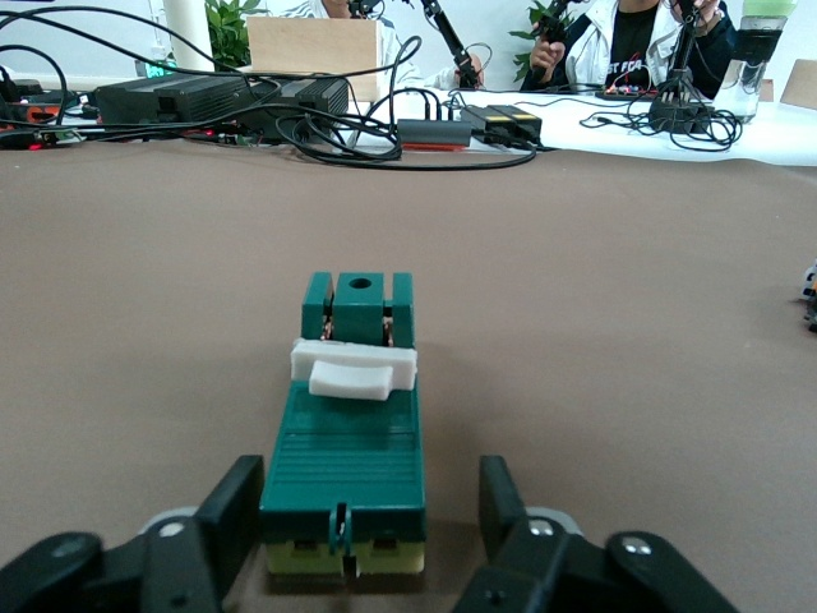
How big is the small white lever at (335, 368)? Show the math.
Actual span: about 3.9 cm
Edge pixels: (291, 364), (414, 377)
Span in pixels = sqrt((414 - 291)^2 + (377 - 364)^2) = 124 px
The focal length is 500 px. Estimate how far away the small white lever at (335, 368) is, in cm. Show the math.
Depth = focal length * actual span / span in pixels = 500 * 3.9 / 124 = 15.7 cm
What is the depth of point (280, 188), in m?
0.459
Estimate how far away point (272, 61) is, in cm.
107.8
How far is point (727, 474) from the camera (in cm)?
17.7
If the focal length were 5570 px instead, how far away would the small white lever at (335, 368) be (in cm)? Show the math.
Depth = focal length * actual span / span in pixels = 5570 * 3.9 / 124 = 175.2 cm
